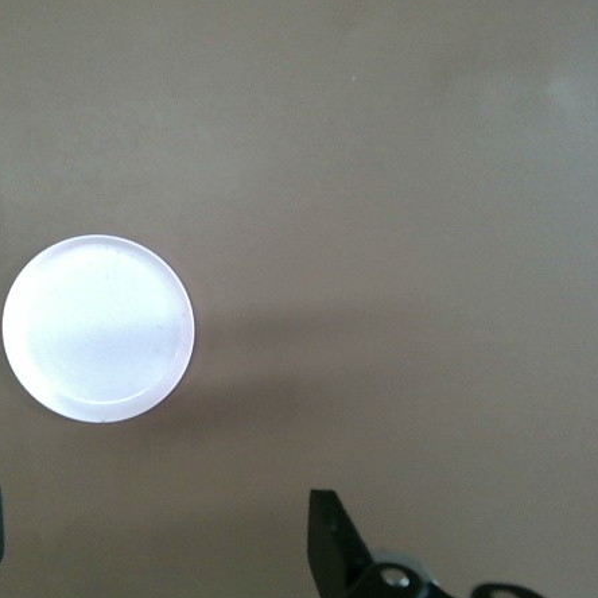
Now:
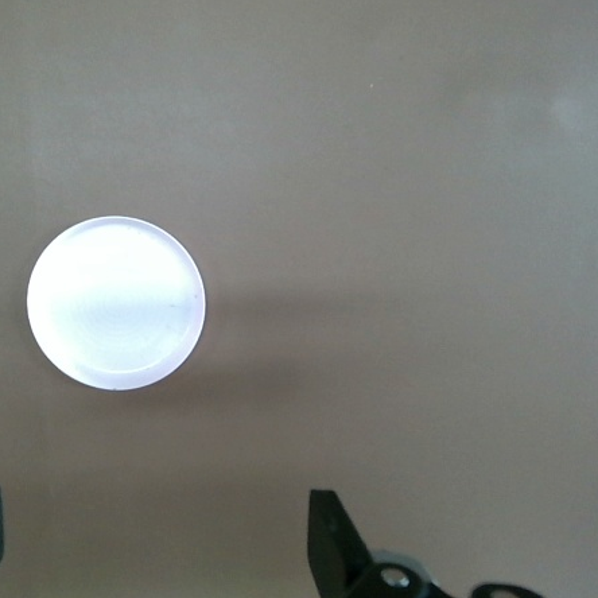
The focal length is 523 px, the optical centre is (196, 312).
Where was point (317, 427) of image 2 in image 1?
[326, 448]
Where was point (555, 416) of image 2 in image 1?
[586, 419]
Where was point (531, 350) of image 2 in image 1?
[552, 349]
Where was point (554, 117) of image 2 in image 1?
[552, 98]
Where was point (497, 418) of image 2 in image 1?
[522, 425]
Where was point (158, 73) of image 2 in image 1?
[126, 82]
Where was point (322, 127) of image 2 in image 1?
[305, 126]
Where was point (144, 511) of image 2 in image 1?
[145, 552]
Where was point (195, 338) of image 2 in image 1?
[186, 361]
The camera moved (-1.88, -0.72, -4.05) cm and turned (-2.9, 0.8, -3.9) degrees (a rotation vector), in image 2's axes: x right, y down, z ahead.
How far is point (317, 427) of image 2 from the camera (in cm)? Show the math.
In image 1: (326, 448)
Lens distortion: small
With the camera's turn undone = (326, 448) rotated by (2.9, -0.8, 3.9) degrees = (308, 428)
Disparity in x = 308 - 317 = -9 px, too small to triangulate
Estimated depth ≈ 60.2 cm
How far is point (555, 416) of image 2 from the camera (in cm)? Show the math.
In image 1: (586, 419)
Lens distortion: small
With the camera's turn undone = (586, 419) rotated by (2.9, -0.8, 3.9) degrees = (564, 416)
Disparity in x = 564 - 555 = 9 px, too small to triangulate
Estimated depth ≈ 61.4 cm
